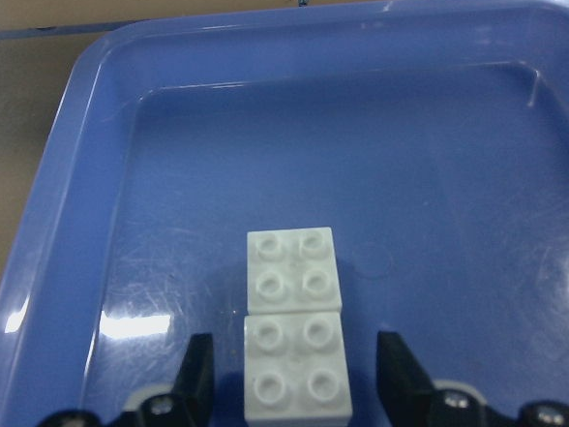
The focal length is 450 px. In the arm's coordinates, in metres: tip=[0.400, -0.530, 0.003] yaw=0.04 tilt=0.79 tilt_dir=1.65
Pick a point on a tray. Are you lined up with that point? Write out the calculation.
Tray: pixel (400, 124)
Going straight down, the gripper lands at: (294, 356)
Offset right in the picture ≈ 0.060 m
Offset up in the picture ≈ 0.113 m
Picture right, in the arm's axes = (cos(yaw), sin(yaw)) = (cos(0.04), sin(0.04)) = (0.999, 0.040)
Picture up, in the arm's axes = (-sin(yaw), cos(yaw)) = (-0.040, 0.999)
Move = offset right × picture right + offset up × picture up = 0.060 × (0.999, 0.040) + 0.113 × (-0.040, 0.999) = (0.055, 0.115) m
New position = tip + move = (0.400, -0.530) + (0.055, 0.115) = (0.455, -0.415) m
Length of the move = √(0.055² + 0.115²) = 0.127 m
Lined up (within 0.02 m)? 0.127 ≥ 0.02, so no
